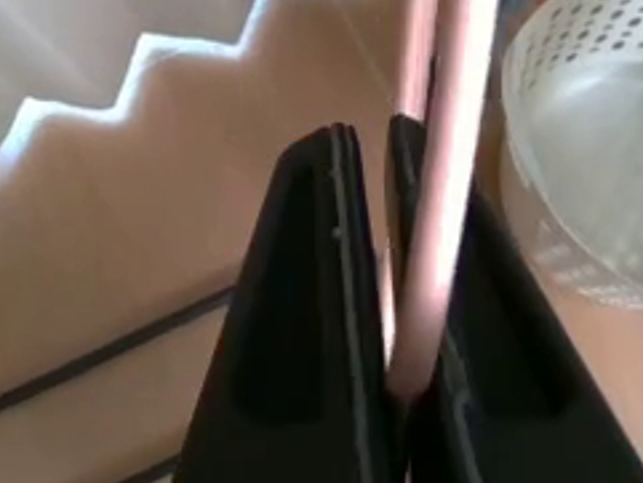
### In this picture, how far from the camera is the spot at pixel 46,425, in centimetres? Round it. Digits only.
113

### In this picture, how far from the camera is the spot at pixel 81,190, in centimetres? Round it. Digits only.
119

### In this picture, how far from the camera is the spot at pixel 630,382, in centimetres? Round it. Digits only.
112

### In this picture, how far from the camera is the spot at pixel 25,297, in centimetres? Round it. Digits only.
116

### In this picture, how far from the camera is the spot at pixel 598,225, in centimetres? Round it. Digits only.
113

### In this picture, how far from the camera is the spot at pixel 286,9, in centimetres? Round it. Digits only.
123

